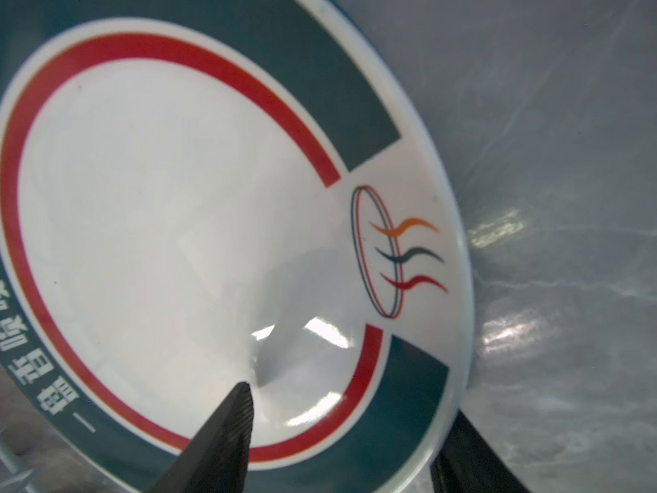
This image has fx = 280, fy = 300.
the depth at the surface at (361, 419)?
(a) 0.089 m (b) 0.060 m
(a)
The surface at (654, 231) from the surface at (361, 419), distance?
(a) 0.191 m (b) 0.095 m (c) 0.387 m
(b)
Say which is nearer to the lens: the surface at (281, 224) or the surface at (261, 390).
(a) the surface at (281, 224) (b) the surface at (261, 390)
(a)
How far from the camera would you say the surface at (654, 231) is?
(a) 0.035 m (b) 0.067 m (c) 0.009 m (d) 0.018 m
(b)
